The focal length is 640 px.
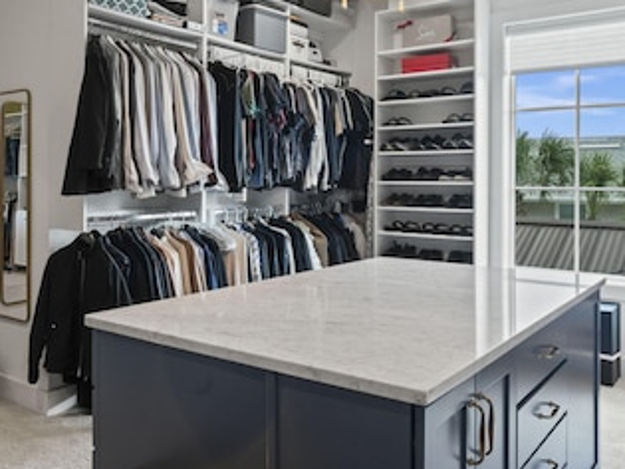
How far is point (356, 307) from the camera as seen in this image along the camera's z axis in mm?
1926

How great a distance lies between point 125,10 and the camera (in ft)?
10.6

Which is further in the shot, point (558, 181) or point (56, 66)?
point (558, 181)

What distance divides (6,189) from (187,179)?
1040 mm

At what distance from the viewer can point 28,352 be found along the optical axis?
10.9 feet

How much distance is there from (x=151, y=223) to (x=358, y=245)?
1.75 meters

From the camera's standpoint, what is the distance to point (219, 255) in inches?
143

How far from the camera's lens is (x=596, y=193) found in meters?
4.72

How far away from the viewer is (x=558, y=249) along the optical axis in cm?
487

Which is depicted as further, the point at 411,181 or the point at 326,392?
the point at 411,181

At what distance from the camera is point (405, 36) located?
4.90m

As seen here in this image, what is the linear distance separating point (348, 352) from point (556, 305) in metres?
0.93

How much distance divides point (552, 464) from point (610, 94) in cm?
322

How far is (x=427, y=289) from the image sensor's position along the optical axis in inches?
90.4

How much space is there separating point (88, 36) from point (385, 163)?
2704 mm

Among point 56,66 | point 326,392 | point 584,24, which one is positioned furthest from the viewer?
point 584,24

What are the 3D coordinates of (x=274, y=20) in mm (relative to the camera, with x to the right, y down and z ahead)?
(-275, -1508, 4416)

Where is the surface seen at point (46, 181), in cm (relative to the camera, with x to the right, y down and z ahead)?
(-141, -28, 319)

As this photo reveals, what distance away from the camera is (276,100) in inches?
161

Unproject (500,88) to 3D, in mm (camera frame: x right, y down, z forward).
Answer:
(1336, -1073, 4836)

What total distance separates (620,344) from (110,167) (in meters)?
3.43

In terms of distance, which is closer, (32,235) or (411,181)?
(32,235)

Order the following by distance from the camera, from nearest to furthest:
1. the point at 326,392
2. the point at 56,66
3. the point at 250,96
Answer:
the point at 326,392
the point at 56,66
the point at 250,96
